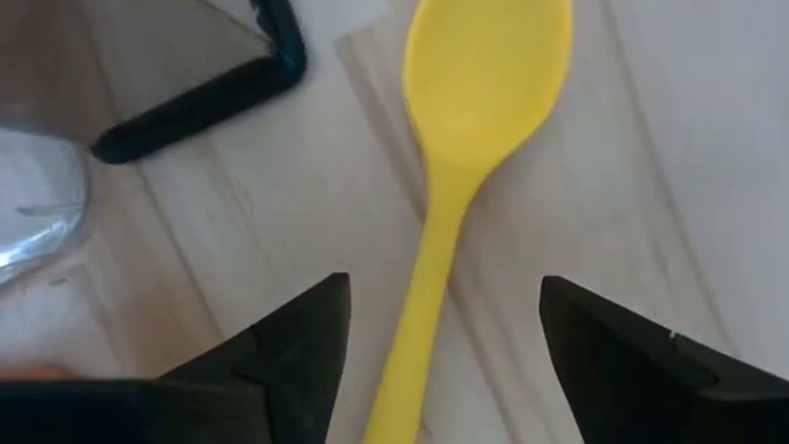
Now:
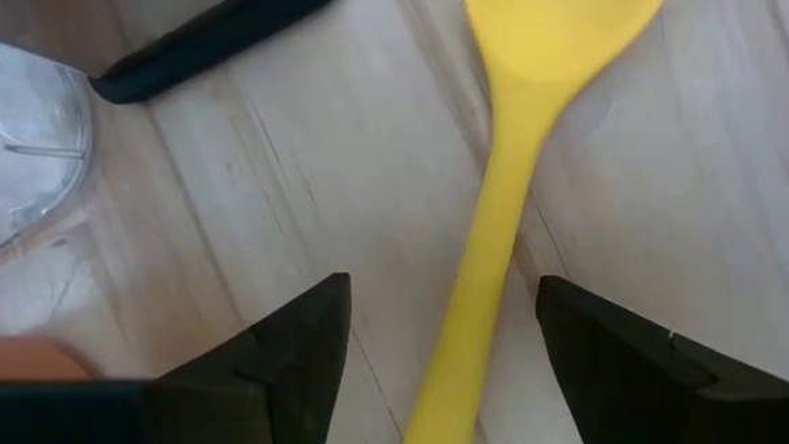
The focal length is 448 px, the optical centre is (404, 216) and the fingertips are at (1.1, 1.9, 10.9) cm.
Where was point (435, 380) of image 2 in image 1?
[386, 393]
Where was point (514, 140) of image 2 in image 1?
[446, 204]
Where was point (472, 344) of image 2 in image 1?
[415, 365]
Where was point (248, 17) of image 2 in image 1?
[227, 96]
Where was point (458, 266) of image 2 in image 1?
[404, 301]
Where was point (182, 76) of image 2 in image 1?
[168, 141]
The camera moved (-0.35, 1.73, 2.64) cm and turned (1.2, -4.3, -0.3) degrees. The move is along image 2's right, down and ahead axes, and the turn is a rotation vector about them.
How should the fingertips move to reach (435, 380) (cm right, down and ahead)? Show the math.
In image 1: (386, 393)
Lens distortion: small
Corrected for the turn = (386, 393) rotated by (-1.2, 4.3, 0.3) degrees = (419, 404)
Disparity in y = 404 − 380 = 24 px
Pixels from centre = 404 − 216 = 188 px
Depth = (focal length × move down − pixels from centre × move ahead) ÷ disparity = (448 × 1.73 − 188 × 2.64) ÷ 24 = (775.04 − 496.32) ÷ 24 = 278.72 ÷ 24 = 11.6 cm
Right of the camera = (x − centre x) × depth ÷ focal length = (435 − 404) × 11.6 ÷ 448 = 0.8 cm
Down from the camera = (y − centre y) × depth ÷ focal length = (380 − 216) × 11.6 ÷ 448 = 4.2 cm
Offset = (right, down, depth) − fingertips = (0.8, 4.2, 11.6) − (1.1, 1.9, 10.9) = (-0.3, 2.3, 0.7) cm
If I closed now, would that point be between the fingertips? no
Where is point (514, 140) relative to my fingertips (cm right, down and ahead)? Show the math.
In image 1: (446, 204)
Lens distortion: small
Corrected for the turn = (446, 204) rotated by (-1.2, 4.3, 0.3) degrees = (480, 214)
Disparity in y = 214 − 140 = 74 px
Pixels from centre = 214 − 216 = -2 px
Depth = (focal length × move down − pixels from centre × move ahead) ÷ disparity = (448 × 1.73 − (-2) × 2.64) ÷ 74 = (775.04 − (-5.28)) ÷ 74 = 780.32 ÷ 74 = 10.5 cm
Right of the camera = (x − centre x) × depth ÷ focal length = (514 − 404) × 10.5 ÷ 448 = 2.6 cm
Down from the camera = (y − centre y) × depth ÷ focal length = (140 − 216) × 10.5 ÷ 448 = -1.8 cm
Offset = (right, down, depth) − fingertips = (2.6, -1.8, 10.5) − (1.1, 1.9, 10.9) = (1.5, -3.7, -0.4) cm
If I closed now, would that point be between the fingertips? no
